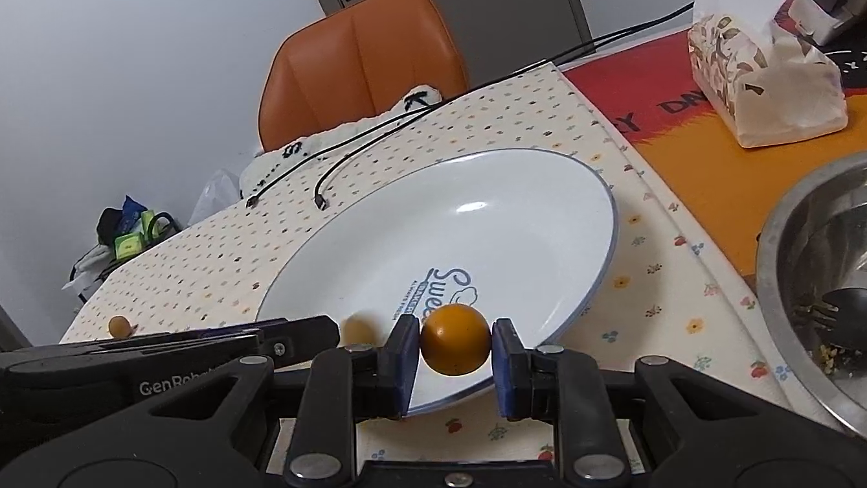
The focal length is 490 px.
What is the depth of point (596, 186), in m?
0.241
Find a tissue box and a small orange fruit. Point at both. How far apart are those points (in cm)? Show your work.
Tissue box: pixel (774, 89), depth ≈ 25.3 cm
Small orange fruit: pixel (453, 337), depth ≈ 12.7 cm
Difference in the image plane ≈ 23.0 cm
Depth difference = 25.3 - 12.7 = 12.6 cm
Straight-line distance = √(difference in the image plane² + depth difference²) = √(23.0² + 12.6²) = 26.2 cm
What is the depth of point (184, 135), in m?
1.724
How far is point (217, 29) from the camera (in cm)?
156.3
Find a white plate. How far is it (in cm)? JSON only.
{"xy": [507, 232], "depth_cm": 28.8}
